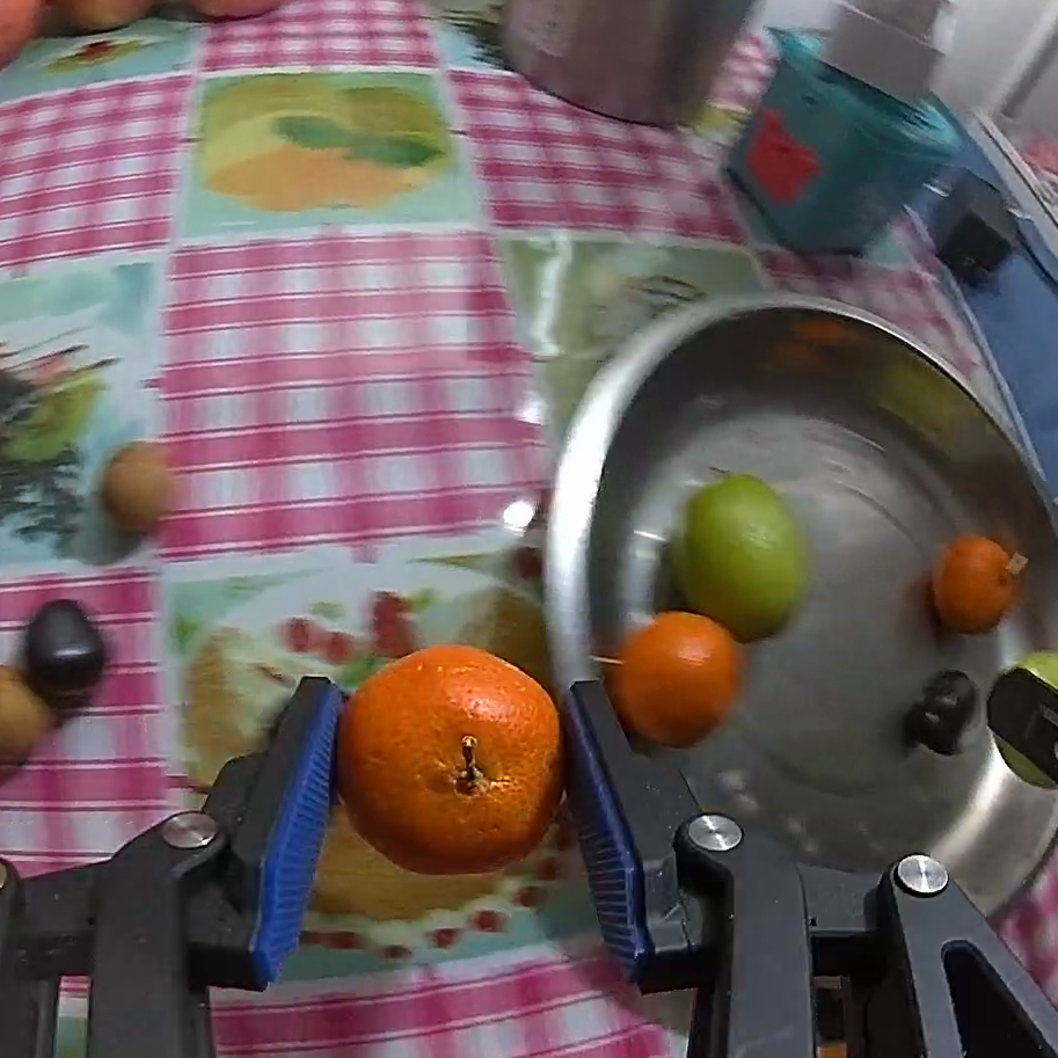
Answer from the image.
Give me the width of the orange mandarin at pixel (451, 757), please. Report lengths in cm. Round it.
I'd put it at 3 centimeters.
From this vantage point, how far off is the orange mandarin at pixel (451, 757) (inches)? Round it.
I'd estimate 4 inches.
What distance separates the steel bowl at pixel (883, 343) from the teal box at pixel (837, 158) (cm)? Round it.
My estimate is 8 centimeters.
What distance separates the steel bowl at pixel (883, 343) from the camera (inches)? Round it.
The steel bowl at pixel (883, 343) sits about 9 inches away.
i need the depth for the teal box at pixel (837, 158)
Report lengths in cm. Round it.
I'd say 23 centimeters.
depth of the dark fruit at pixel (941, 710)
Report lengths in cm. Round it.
Its depth is about 18 centimeters.
